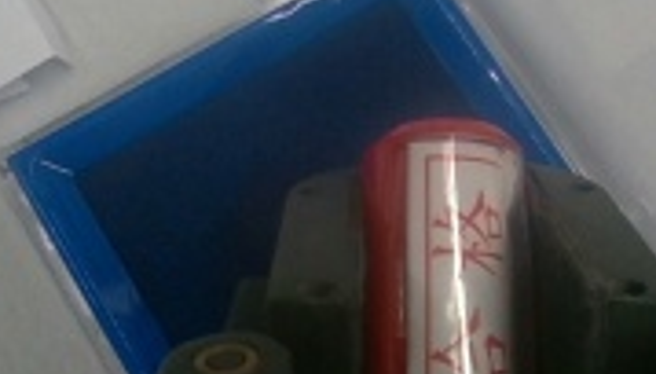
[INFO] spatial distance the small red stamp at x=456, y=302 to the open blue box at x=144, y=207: 6.7 centimeters
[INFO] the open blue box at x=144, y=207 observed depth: 13.7 centimeters
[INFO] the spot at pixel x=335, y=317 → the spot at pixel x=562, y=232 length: 2.7 centimeters
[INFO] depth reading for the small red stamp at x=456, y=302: 8.8 centimeters
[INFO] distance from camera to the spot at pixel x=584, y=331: 7.5 centimeters
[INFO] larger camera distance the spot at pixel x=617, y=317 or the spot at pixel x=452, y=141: The spot at pixel x=452, y=141
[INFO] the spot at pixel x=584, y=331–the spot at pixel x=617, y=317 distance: 0.4 centimeters
